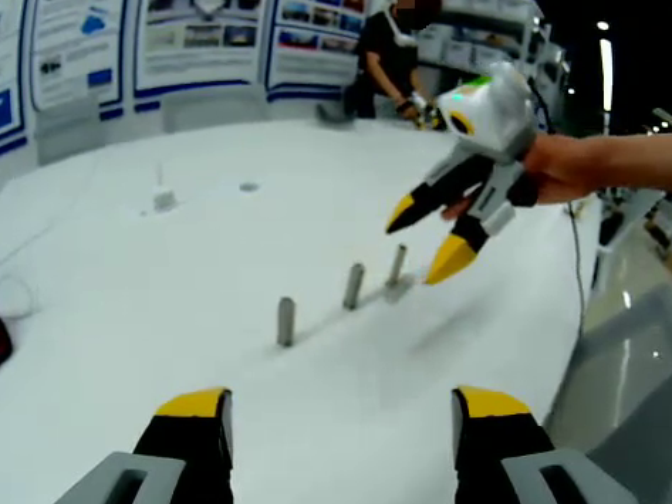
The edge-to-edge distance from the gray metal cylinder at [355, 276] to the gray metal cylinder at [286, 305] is 8 cm.
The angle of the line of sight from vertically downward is 55 deg.
